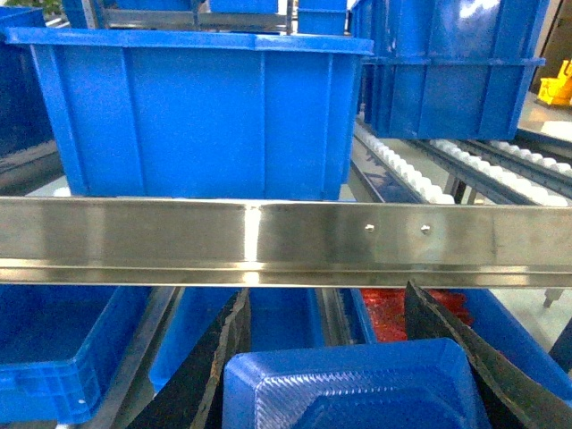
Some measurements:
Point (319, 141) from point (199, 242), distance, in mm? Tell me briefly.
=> Going straight from point (319, 141) to point (199, 242) covers 160 mm.
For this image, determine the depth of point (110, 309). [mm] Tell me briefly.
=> The camera sees point (110, 309) at a depth of 798 mm.
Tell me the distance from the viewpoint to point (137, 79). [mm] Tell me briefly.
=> The camera sees point (137, 79) at a depth of 344 mm.
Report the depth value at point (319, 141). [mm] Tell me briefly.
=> The depth of point (319, 141) is 376 mm.
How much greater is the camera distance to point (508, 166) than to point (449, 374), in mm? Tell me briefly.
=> The front-to-back separation from point (449, 374) back to point (508, 166) is 689 mm.
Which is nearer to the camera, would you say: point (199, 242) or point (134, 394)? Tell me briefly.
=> Looking at point (199, 242) and point (134, 394), what sits nearer the lens is point (199, 242).
